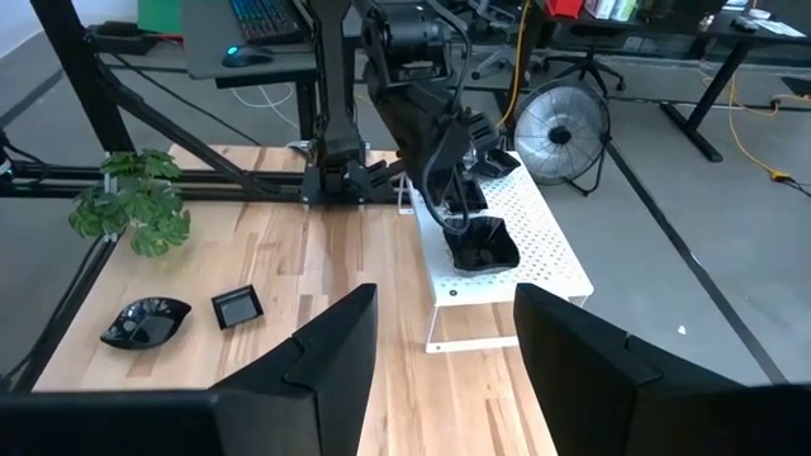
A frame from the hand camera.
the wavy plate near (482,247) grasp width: 3.3 in
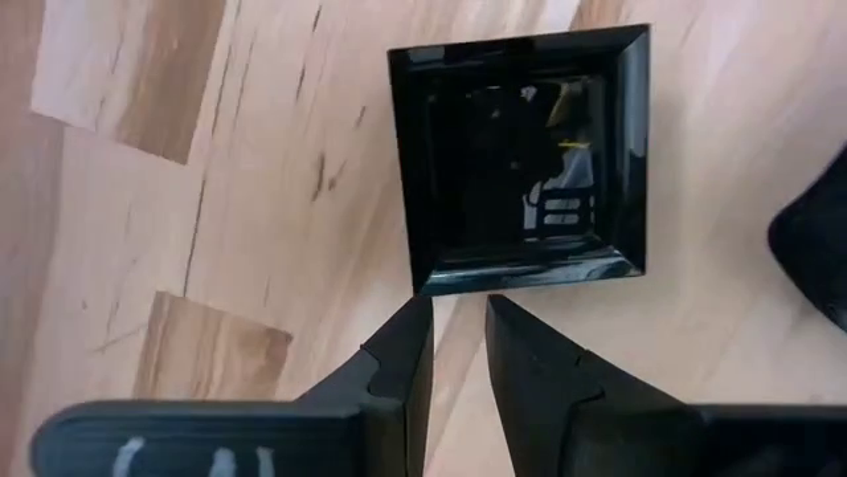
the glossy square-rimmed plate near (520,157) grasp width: 2.4 in
